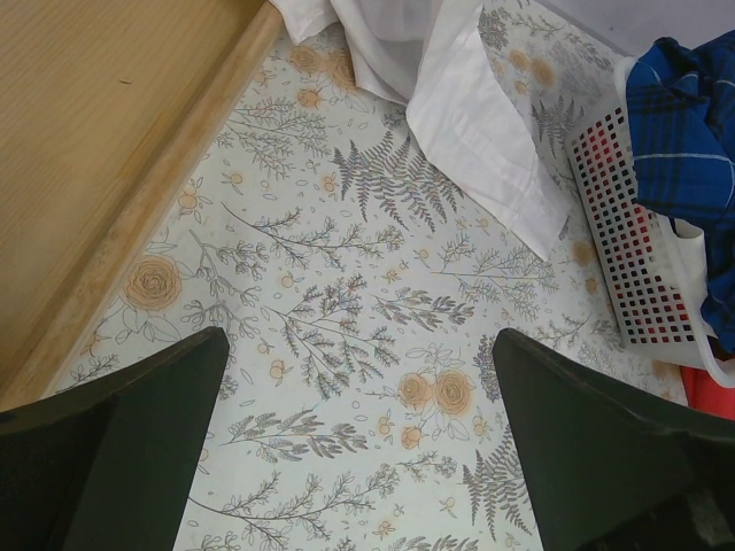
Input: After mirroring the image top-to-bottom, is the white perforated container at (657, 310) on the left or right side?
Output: right
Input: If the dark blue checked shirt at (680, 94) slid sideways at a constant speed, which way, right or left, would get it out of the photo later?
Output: left
